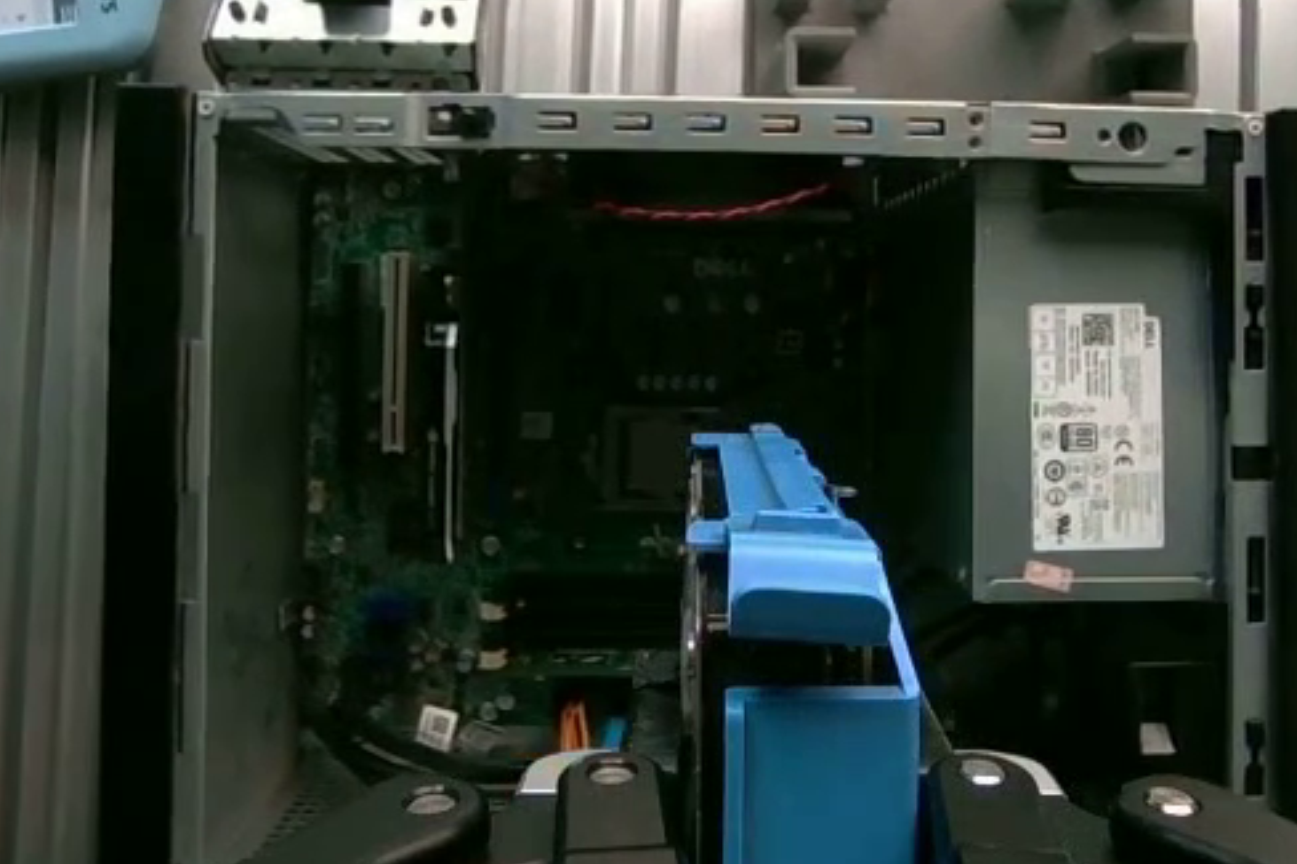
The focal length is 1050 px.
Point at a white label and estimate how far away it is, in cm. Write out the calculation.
Position in the image: (1098, 455)
Edges: (1094, 303), (1099, 547)
Size in pixels = √((1099 - 1094)² + (547 - 303)²) = 244 px
Real size ≈ 7.7 cm
Depth = focal length · real size / size in pixels = 1050 · 7.7 / 244 = 33.1 cm
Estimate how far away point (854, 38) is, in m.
0.453
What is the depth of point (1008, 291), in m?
0.331
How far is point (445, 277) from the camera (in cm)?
40.8
